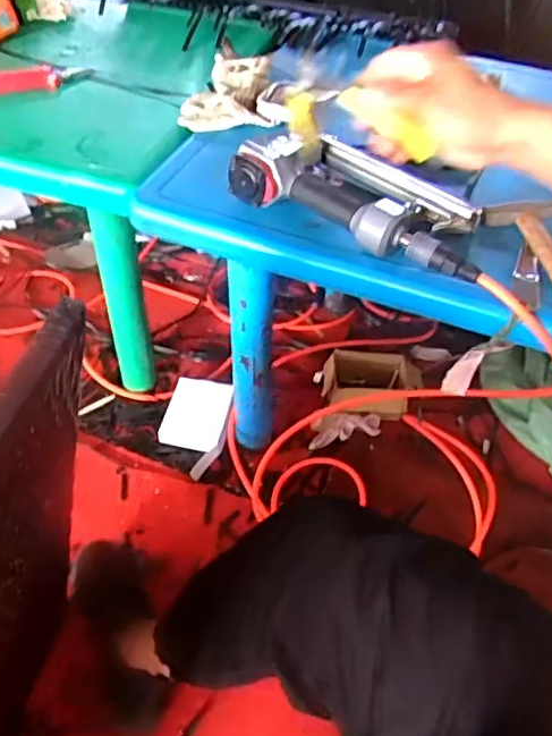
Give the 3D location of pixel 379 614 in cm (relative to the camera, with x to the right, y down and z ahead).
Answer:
(7.7, 18.4, 49.4)

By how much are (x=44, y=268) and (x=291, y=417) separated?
67.1 centimetres

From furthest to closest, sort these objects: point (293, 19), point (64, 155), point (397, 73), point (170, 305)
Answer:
1. point (170, 305)
2. point (293, 19)
3. point (64, 155)
4. point (397, 73)

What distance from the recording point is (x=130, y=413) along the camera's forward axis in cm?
114.9

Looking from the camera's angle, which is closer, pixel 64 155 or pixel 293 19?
pixel 64 155

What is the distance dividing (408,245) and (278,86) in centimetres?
34.7

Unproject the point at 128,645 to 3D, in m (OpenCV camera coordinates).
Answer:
(-0.178, 0.333, 0.785)

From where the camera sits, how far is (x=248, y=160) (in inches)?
26.46

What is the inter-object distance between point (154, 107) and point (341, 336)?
0.614 meters

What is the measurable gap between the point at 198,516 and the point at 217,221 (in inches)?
19.77

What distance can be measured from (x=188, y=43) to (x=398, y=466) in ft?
2.671

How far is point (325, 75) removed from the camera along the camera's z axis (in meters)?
1.004

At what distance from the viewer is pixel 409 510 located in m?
1.039

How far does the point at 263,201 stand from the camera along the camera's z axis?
0.690m

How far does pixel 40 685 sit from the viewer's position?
799 millimetres

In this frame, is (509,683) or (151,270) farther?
(151,270)

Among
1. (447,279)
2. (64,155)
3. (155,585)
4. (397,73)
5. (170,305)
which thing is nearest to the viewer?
(397,73)

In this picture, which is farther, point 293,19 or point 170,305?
point 170,305

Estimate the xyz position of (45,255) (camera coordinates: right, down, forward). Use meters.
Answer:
(-0.508, -0.248, 1.395)

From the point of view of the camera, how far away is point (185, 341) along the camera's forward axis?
1254mm

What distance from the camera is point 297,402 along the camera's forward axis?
1123mm

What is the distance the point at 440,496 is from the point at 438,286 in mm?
497

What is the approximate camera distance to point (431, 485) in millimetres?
1058
